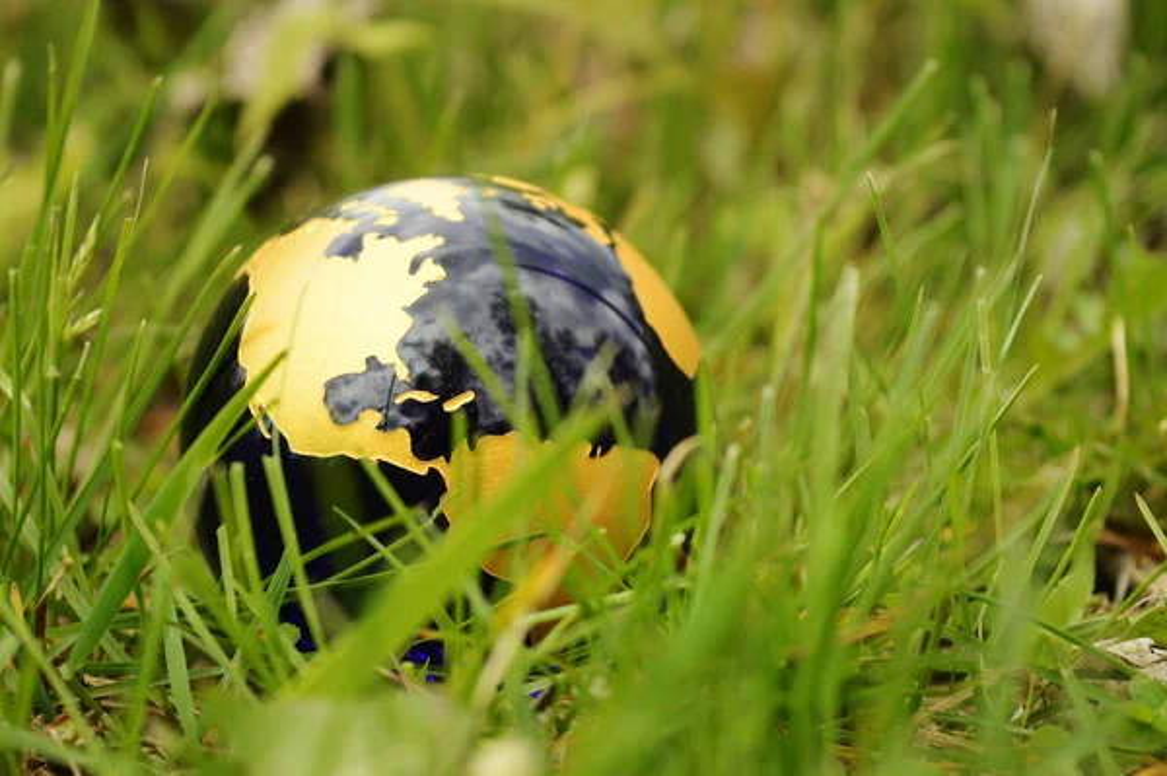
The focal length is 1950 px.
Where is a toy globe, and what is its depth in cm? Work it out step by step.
Pixel: (442, 372)
Edges: (193, 395), (695, 345)
Span in the image = sqrt((695 - 193)^2 + (395 - 345)^2) = 504 px
Actual span: about 7.8 cm
Distance from the camera = focal length * actual span / span in the image = 1950 * 7.8 / 504 = 30.2 cm
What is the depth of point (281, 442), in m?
0.30
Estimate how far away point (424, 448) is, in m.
0.29
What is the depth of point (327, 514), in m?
0.29
